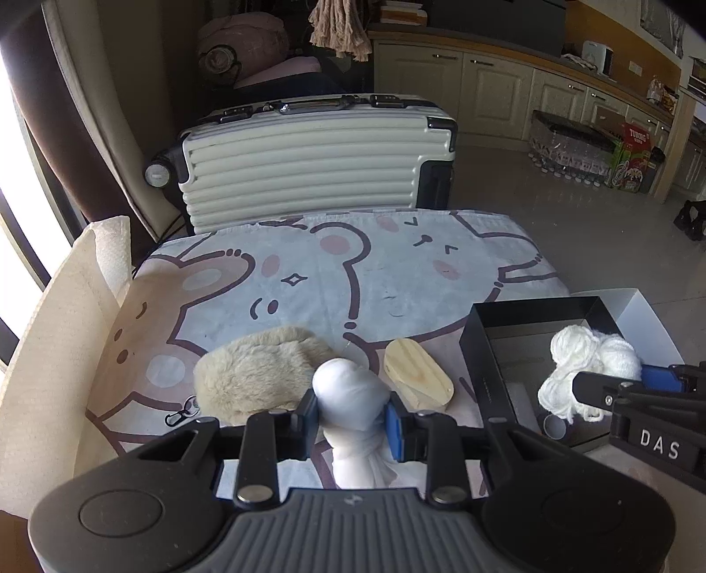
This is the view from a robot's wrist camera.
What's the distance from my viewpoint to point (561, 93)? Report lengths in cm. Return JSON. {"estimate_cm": 102}
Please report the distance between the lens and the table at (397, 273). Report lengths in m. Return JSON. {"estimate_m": 0.47}
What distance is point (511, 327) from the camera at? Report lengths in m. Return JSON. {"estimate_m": 0.37}
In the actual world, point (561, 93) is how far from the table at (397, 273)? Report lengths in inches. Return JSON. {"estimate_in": 57}
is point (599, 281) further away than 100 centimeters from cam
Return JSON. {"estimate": false}
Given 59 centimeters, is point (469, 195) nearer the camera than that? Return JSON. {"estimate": false}
